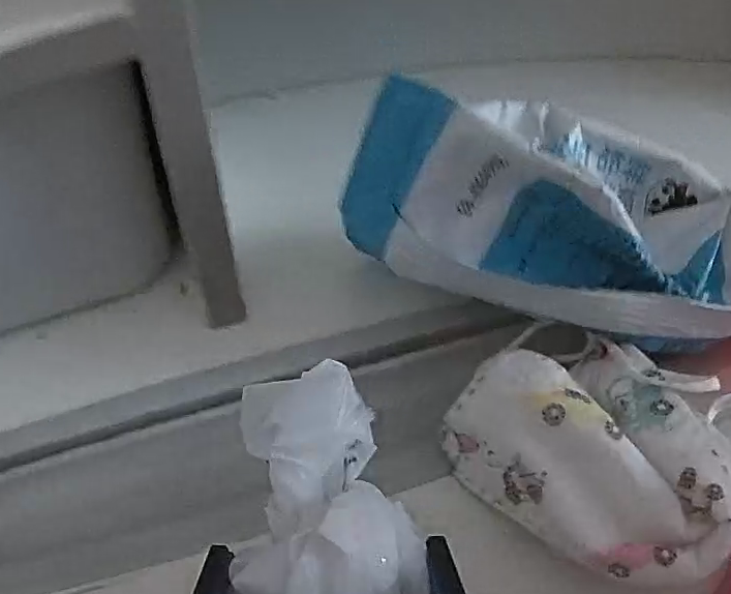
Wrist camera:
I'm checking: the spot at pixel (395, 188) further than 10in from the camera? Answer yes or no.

no

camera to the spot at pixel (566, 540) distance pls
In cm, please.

13.4

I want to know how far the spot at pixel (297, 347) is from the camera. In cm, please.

19.0

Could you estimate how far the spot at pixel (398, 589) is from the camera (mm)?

100

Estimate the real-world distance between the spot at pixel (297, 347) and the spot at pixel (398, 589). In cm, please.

10.0

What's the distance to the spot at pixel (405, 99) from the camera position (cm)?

15.6

